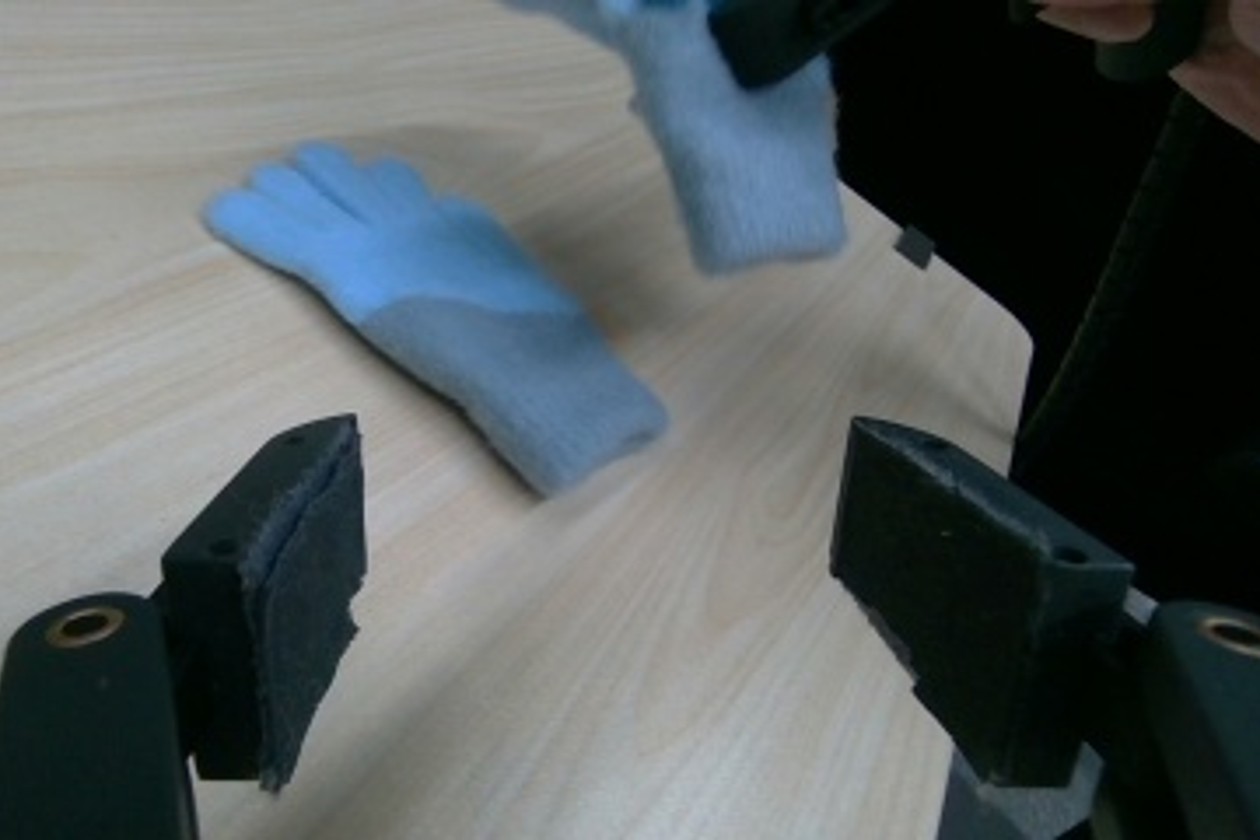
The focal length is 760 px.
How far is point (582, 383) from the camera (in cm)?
20.2
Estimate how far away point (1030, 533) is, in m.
0.07
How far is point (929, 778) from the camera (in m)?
0.19
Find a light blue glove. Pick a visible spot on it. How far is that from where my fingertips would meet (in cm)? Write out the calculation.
Where the fingertips would meet: at (600, 470), depth ~ 11.4 cm
Light blue glove: at (404, 253), depth ~ 21.3 cm
Forward = object depth - fingertip depth = 21.3 - 11.4 = 9.9 cm
Right of the fingertips ~ -4.6 cm
Down from the fingertips ~ -5.4 cm
Total distance = sqrt(forward**2 + right**2 + down**2) = sqrt(9.9**2 + (-4.6)**2 + (-5.4)**2) = 12.2 cm
